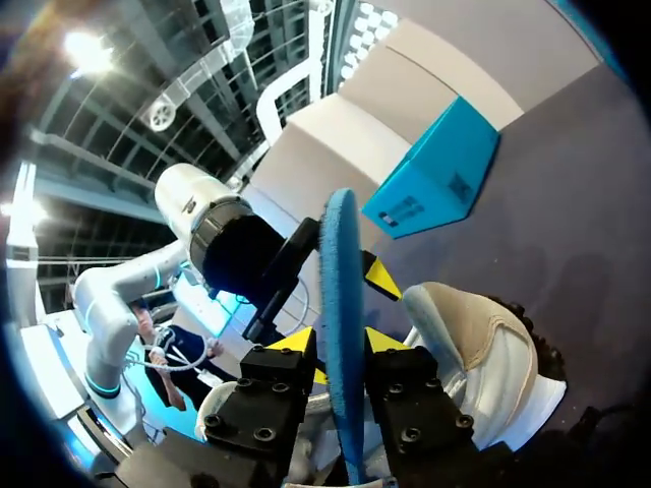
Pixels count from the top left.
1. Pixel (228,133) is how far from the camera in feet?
15.3ft.
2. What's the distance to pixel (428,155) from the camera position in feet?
1.1ft.
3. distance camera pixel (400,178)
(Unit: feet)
1.2ft.
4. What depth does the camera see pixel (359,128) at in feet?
5.7ft.
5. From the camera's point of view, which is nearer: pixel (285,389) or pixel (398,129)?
Pixel (285,389).
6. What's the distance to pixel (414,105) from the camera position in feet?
5.5ft.
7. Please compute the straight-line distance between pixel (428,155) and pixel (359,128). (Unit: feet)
5.6ft.
